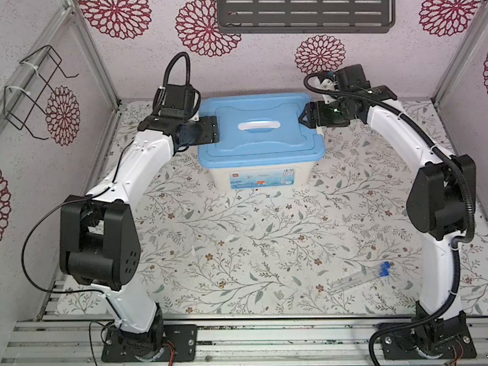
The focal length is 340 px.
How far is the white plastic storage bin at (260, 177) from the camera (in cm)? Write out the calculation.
Endpoints: (212, 181), (309, 173)
Physical size ≈ 27.1 cm
Size in the image = √((309 − 212)² + (181 − 173)²) = 97 px
Distance = focal length × physical size / size in the image = 340 × 27.1 / 97 = 95.0 cm
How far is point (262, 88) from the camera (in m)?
1.250
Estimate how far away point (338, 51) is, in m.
1.139
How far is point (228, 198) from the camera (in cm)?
99.0
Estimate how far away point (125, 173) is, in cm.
53.0
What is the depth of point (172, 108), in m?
0.701
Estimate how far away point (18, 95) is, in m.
0.746
